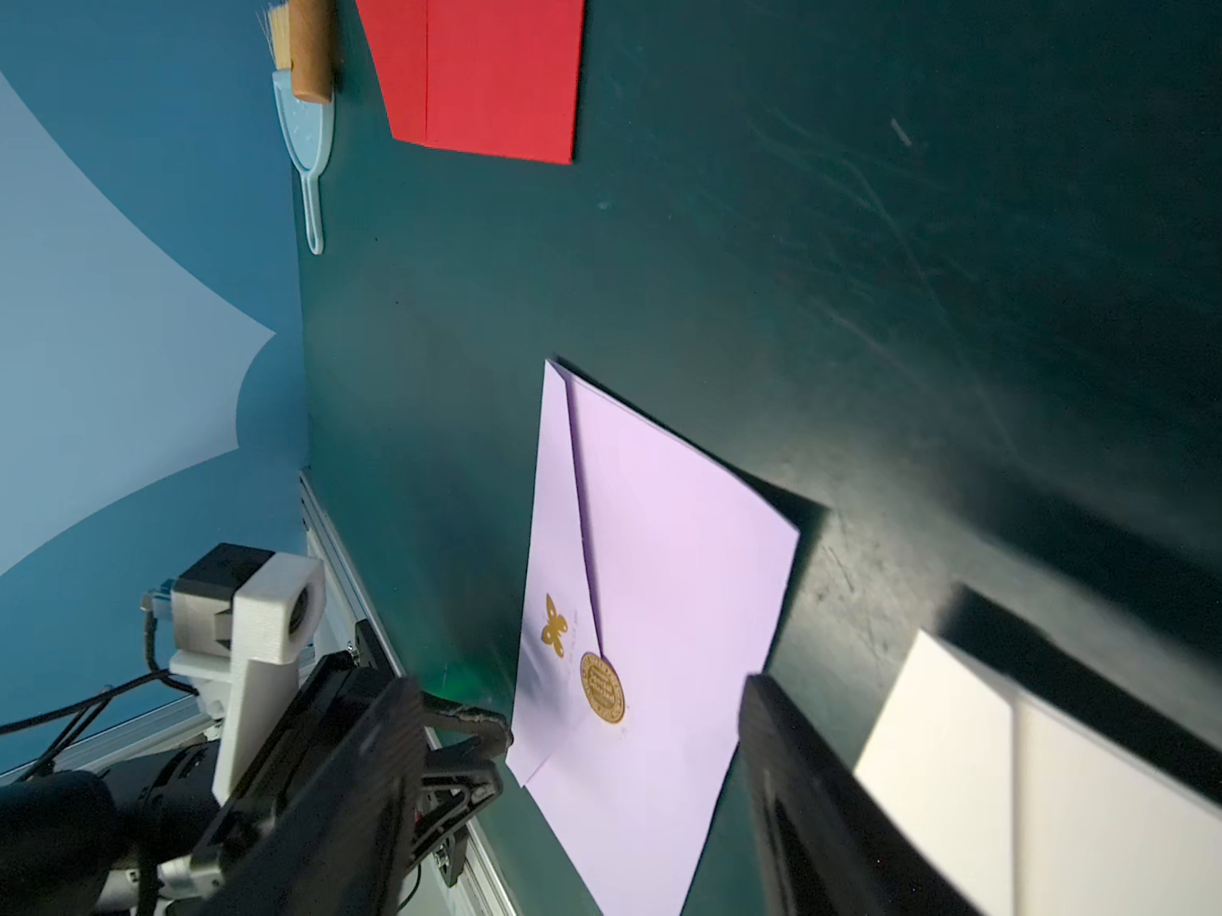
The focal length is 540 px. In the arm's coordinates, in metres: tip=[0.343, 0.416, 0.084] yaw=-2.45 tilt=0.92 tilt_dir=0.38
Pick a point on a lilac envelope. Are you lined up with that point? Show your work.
Lilac envelope: at (673, 582)
Going straight down, the gripper lands at: (782, 583)
Offset right in the image ≈ -0.036 m
Offset up in the image ≈ -0.015 m
Image right, in the arm's axes = (cos(yaw), sin(yaw)) = (cos(-2.45), sin(-2.45)) = (-0.770, -0.638)
Image up, in the arm's axes = (-sin(yaw), cos(yaw)) = (0.638, -0.770)
Move = offset right * image right + offset up * image up = -0.036 * (-0.770, -0.638) + (-0.015) * (0.638, -0.770) = (0.018, 0.035) m
Goal = tip + move = (0.343, 0.416) + (0.018, 0.035) = (0.361, 0.451) m
Length of the move = sqrt(0.018^2 + 0.035^2) = 0.039 m
Lined up (within 0.02 m)? 0.039 >= 0.02, so no
